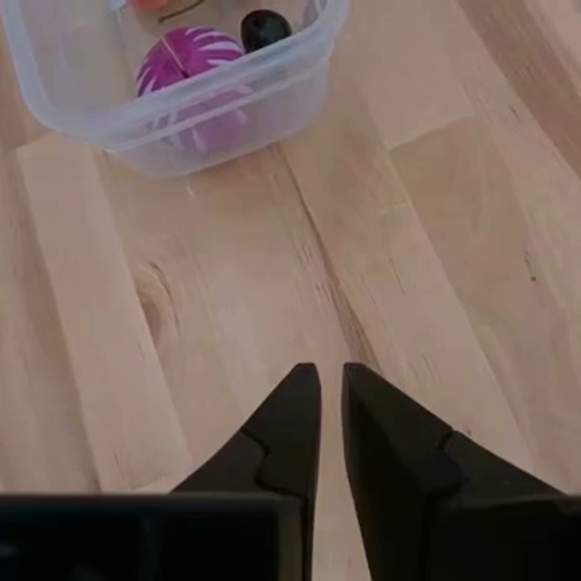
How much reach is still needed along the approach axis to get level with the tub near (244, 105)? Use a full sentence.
Along the tool axis, the tub near (244, 105) sits beyond the tool tip by 13.0 cm.
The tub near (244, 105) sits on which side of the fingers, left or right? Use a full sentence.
Relative to the gripper, the tub near (244, 105) is on the left.
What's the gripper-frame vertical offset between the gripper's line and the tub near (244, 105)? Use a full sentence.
In the eye-in-hand camera, the up/down gap between the gripper's aim and the tub near (244, 105) is 5.3 cm up.
